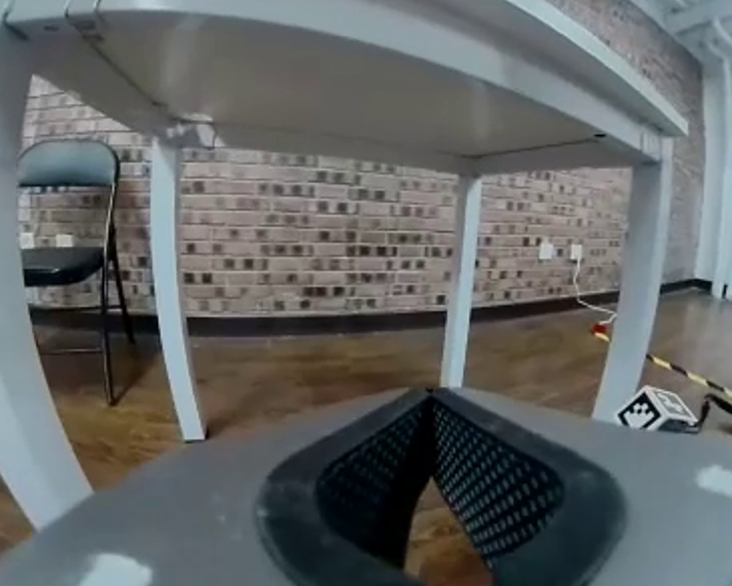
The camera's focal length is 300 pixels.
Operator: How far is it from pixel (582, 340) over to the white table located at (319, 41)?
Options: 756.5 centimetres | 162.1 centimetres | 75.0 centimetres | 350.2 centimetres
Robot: 162.1 centimetres
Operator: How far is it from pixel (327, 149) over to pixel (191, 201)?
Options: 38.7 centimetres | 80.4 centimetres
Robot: 80.4 centimetres
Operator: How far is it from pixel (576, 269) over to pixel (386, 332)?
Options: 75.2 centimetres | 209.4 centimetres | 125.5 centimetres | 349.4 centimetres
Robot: 125.5 centimetres
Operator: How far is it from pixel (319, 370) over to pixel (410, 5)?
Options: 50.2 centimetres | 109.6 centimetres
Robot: 109.6 centimetres
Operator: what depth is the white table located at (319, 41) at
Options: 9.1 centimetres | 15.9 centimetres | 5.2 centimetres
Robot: 15.9 centimetres
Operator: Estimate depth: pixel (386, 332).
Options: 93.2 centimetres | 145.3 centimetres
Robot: 145.3 centimetres
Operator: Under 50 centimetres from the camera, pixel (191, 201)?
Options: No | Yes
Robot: No
